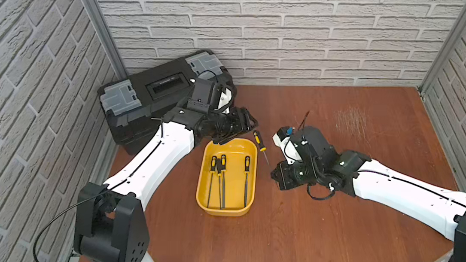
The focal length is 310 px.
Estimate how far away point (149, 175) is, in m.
0.498
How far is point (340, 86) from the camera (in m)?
1.267
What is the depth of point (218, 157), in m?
1.012
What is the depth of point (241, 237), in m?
0.872
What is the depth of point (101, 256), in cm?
45.7
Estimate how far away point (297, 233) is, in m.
0.874
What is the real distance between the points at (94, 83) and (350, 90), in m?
0.923
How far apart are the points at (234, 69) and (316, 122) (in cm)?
37.8
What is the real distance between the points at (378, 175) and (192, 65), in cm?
71.8
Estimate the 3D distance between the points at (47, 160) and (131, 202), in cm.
51.1
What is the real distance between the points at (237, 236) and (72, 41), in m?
0.736
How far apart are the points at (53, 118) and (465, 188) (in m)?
1.259
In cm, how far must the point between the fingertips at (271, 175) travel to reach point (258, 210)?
14.8
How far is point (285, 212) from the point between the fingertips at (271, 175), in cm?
15.7
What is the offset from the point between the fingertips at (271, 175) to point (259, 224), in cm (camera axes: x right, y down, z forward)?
-3.2, 15.0, 6.0
